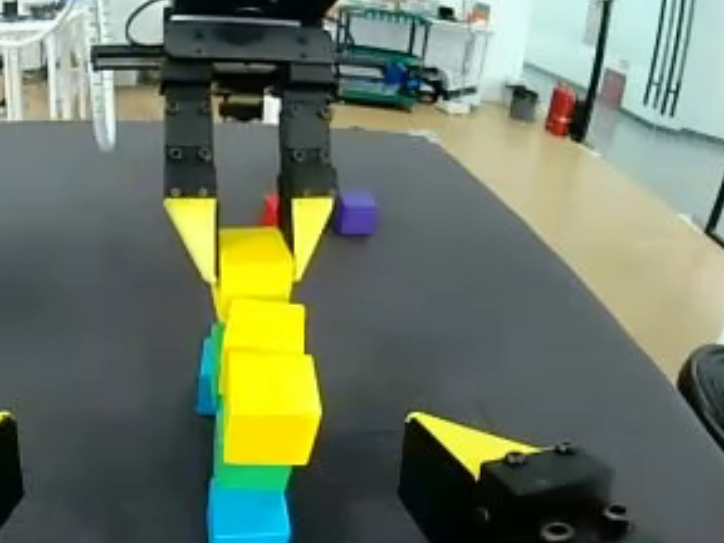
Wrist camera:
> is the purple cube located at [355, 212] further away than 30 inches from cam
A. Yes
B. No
B
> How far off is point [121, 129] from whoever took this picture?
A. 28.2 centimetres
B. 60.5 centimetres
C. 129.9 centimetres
B
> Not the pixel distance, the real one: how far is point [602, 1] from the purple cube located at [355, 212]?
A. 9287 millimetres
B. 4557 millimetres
B
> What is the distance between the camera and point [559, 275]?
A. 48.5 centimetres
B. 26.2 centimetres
A
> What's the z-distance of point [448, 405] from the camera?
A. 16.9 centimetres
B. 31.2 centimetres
B
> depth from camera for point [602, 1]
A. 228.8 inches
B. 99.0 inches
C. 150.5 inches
C
